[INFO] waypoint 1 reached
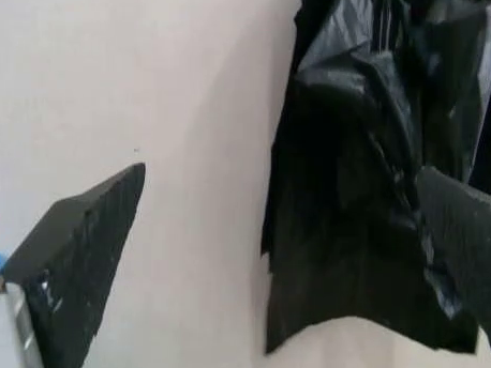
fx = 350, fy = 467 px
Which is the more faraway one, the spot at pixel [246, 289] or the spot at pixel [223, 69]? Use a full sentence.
Out of the spot at pixel [246, 289] and the spot at pixel [223, 69], the one further from the camera is the spot at pixel [246, 289].
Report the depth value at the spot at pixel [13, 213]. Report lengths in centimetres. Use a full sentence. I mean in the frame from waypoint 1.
The spot at pixel [13, 213] appears at a camera distance of 42.6 cm.
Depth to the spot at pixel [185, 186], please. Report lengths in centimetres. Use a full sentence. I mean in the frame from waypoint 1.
The camera is separated from the spot at pixel [185, 186] by 46.3 cm.
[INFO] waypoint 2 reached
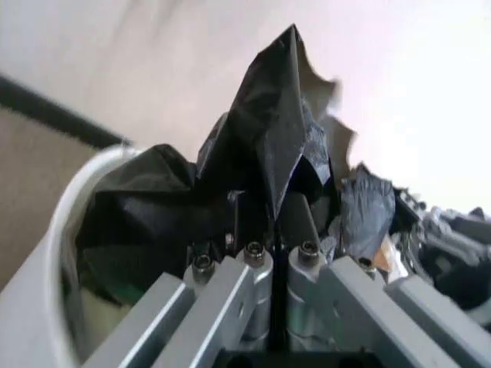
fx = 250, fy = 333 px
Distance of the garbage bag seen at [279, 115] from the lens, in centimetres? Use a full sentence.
The distance from the camera to the garbage bag seen at [279, 115] is 12.3 cm.
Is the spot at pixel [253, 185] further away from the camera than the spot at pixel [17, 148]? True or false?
False.
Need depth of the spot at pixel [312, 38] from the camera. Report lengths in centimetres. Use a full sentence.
The spot at pixel [312, 38] lies at roughly 57.2 cm from the camera.
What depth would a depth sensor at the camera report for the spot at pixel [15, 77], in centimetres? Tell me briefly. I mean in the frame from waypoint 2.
The spot at pixel [15, 77] sits 44.0 cm from the camera.
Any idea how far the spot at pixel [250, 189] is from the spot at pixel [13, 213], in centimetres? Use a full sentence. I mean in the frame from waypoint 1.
The distance from the spot at pixel [250, 189] to the spot at pixel [13, 213] is 29.7 cm.
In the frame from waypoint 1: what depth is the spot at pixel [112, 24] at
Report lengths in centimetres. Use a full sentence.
The z-distance from the camera to the spot at pixel [112, 24] is 40.1 cm.
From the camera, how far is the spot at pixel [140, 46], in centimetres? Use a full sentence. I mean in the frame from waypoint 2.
The spot at pixel [140, 46] appears at a camera distance of 47.3 cm.
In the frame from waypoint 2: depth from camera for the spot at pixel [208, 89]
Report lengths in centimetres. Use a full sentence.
The depth at the spot at pixel [208, 89] is 59.3 cm.
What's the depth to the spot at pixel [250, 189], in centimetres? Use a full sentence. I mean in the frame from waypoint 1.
The estimated depth of the spot at pixel [250, 189] from the camera is 48.4 cm.
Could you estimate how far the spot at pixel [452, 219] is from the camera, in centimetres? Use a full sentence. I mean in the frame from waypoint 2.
Measured from the camera, the spot at pixel [452, 219] is 26.2 cm away.
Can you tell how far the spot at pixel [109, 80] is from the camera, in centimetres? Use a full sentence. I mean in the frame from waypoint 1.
The picture puts the spot at pixel [109, 80] at a depth of 41.4 cm.
